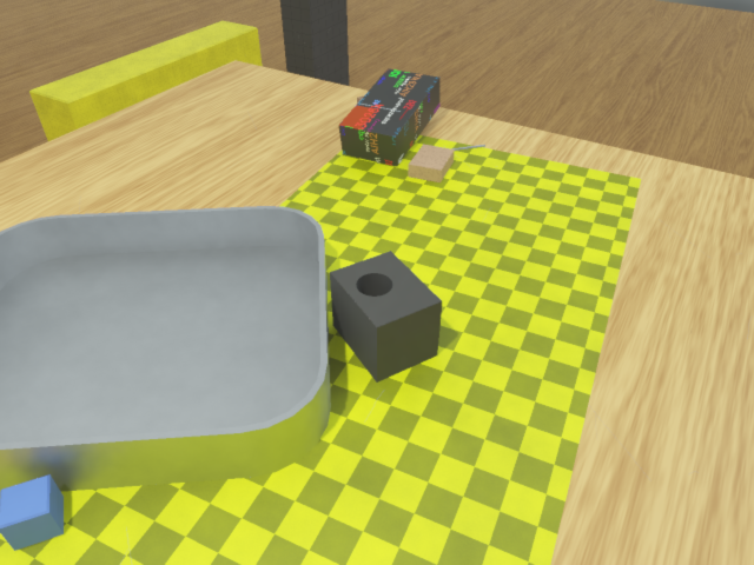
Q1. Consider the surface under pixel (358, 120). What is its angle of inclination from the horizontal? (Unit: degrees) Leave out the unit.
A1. 10

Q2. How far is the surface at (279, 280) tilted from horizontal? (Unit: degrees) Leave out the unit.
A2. 0

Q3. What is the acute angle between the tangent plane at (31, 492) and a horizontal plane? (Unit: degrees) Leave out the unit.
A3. 0

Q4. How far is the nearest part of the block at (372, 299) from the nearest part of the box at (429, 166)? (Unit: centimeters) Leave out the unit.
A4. 23.1

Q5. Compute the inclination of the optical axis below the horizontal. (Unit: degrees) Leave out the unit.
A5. 39

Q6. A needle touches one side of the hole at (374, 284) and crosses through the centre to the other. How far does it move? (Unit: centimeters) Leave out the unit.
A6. 2.9

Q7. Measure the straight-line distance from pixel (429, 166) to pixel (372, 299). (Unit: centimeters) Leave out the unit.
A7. 30.5

